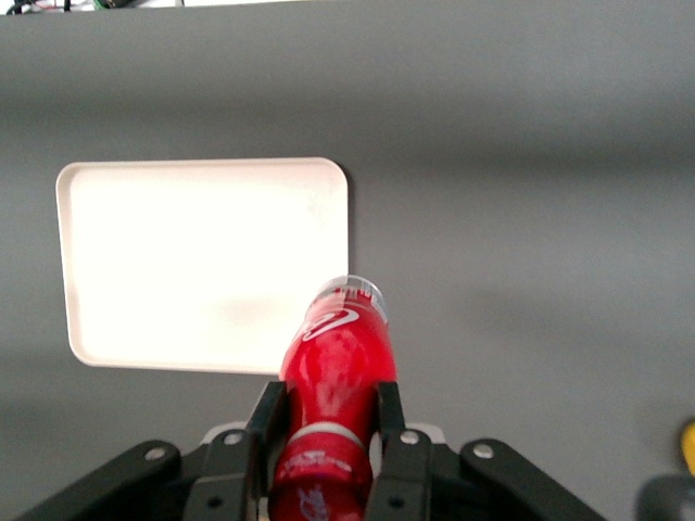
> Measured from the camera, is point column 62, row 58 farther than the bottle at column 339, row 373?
yes
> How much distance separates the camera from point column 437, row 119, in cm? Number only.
48.7
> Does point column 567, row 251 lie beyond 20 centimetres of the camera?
yes
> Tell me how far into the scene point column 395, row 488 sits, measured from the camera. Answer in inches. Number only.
3.2
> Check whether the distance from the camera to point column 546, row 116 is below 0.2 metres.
no
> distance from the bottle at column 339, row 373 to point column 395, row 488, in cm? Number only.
6.4
